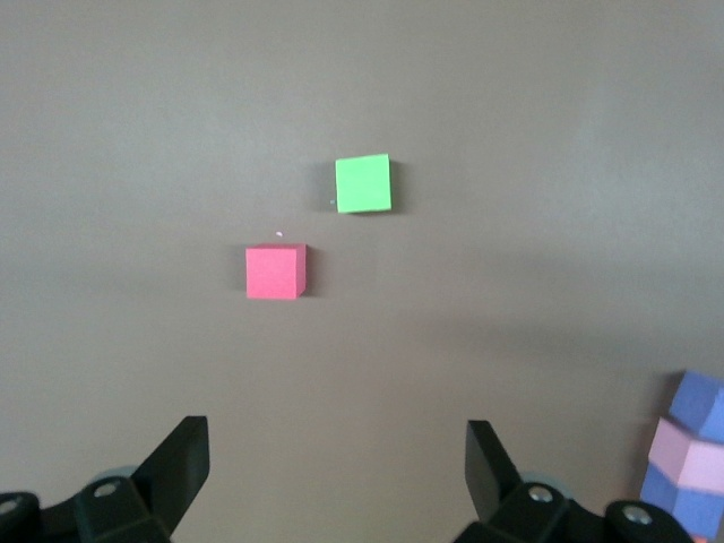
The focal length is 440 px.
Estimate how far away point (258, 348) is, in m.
0.59
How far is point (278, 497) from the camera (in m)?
0.63
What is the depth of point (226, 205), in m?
0.57
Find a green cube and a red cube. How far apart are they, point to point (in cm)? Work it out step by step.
Green cube: pixel (364, 183), depth ≈ 50.2 cm
Red cube: pixel (275, 273), depth ≈ 52.8 cm
Gap in the image plane ≈ 14.8 cm
Depth gap = 52.8 - 50.2 = 2.6 cm
Distance = √(gap in the image plane² + depth gap²) = √(14.8² + 2.6²) = 15.0 cm
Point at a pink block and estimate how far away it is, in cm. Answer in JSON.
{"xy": [682, 450], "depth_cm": 53.0}
